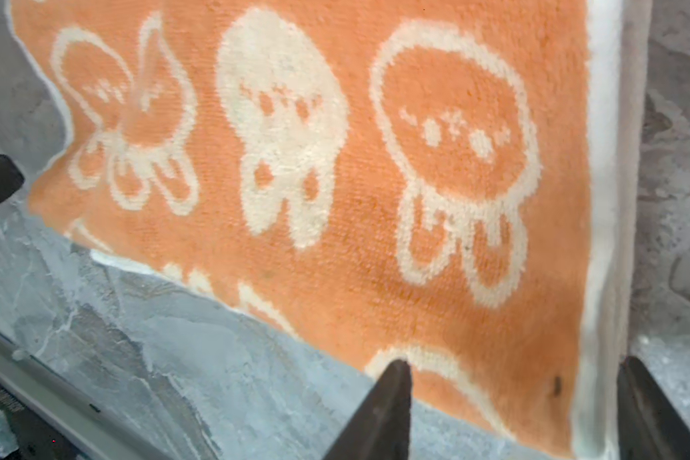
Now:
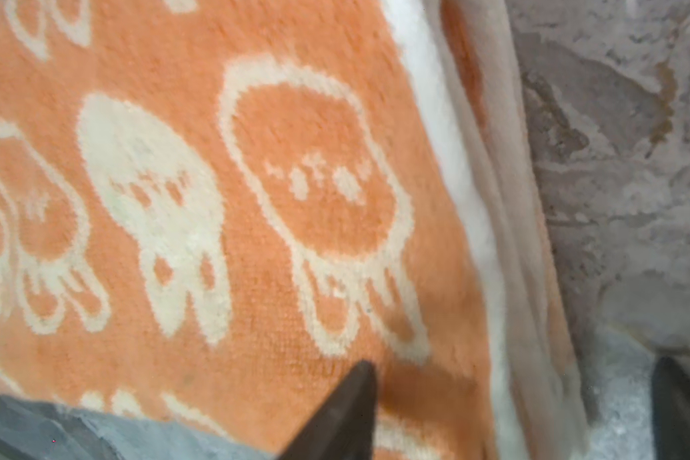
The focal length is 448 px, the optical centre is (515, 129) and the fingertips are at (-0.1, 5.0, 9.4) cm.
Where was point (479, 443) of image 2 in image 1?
[553, 376]
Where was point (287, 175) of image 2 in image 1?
[420, 124]
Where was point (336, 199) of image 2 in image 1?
[466, 153]
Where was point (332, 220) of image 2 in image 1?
[459, 168]
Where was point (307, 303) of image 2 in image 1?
[404, 233]
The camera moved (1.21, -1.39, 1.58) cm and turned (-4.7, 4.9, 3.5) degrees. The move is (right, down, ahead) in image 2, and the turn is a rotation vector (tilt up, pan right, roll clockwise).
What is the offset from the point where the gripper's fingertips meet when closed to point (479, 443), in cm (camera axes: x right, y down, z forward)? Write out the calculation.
Same point in image 1: (553, 376)
Lens distortion: small
Corrected for the turn = (553, 376) rotated by (4.7, -4.9, -3.5) degrees = (527, 328)
Shift in y = 328 - 443 = -115 px
Pixels from centre = 328 - 129 = 199 px
Depth = (focal length * move down - pixels from centre * move ahead) / shift = (448 * (-1.39) - 199 * 1.58) / (-115) = (-622.72 - 314.42) / (-115) = -937.14 / (-115) = 8.1 cm
Right of the camera ~ -0.6 cm
Down from the camera ~ 5.4 cm
Offset = (right, down, depth) - fingertips = (-0.6, 5.4, 8.1) - (-0.1, 5.0, 9.4) = (-0.5, 0.4, -1.3) cm
Between the fingers? yes
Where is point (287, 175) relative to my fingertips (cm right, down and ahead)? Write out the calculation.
Same point in image 1: (420, 124)
Lens distortion: small
Corrected for the turn = (420, 124) rotated by (4.7, -4.9, -3.5) degrees = (377, 94)
Shift in x = 377 - 287 = 90 px
Pixels from centre = 377 - 515 = -138 px
Depth = (focal length * move right - pixels from centre * move ahead) / shift = (448 * 1.21 - (-138) * 1.58) / 90 = (542.08 - (-218.04)) / 90 = 760.12 / 90 = 8.4 cm
Right of the camera = (x - centre x) * depth / focal length = (287 - 515) * 8.4 / 448 = -4.3 cm
Down from the camera = (y - centre y) * depth / focal length = (175 - 129) * 8.4 / 448 = 0.9 cm
Offset = (right, down, depth) - fingertips = (-4.3, 0.9, 8.4) - (-0.1, 5.0, 9.4) = (-4.2, -4.1, -1.0) cm
Between the fingers? no
